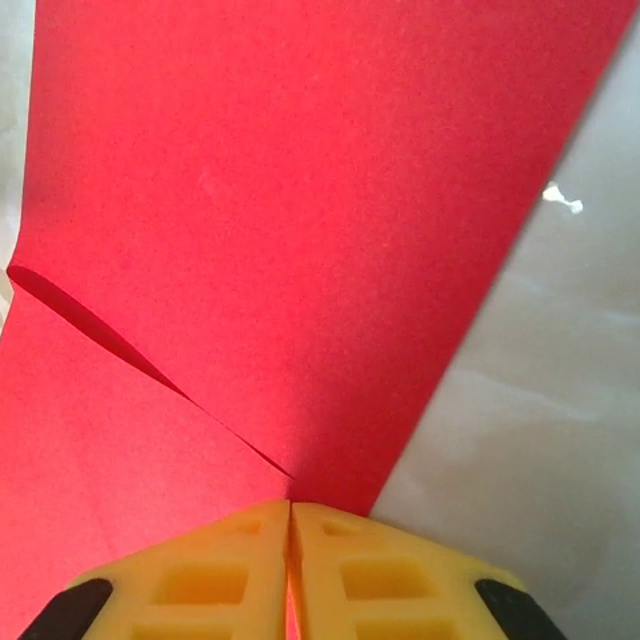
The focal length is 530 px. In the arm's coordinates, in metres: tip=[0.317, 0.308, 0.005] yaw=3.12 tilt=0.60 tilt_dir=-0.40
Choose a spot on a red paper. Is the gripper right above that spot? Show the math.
Red paper: at (86, 463)
Spot straight below the gripper: (298, 523)
Offset right in the image ≈ -0.058 m
Offset up in the image ≈ -0.004 m
Image right, in the arm's axes = (cos(yaw), sin(yaw)) = (cos(3.12), sin(3.12)) = (-1.000, 0.022)
Image up, in the arm's axes = (-sin(yaw), cos(yaw)) = (-0.022, -1.000)
Move = offset right * image right + offset up * image up = -0.058 * (-1.000, 0.022) + (-0.004) * (-0.022, -1.000) = (0.058, 0.003) m
Target = tip + move = (0.317, 0.308) + (0.058, 0.003) = (0.375, 0.311) m
Distance to move = sqrt(0.058^2 + 0.003^2) = 0.058 m
Lined up (within 0.02 m)? 0.058 >= 0.02, so no
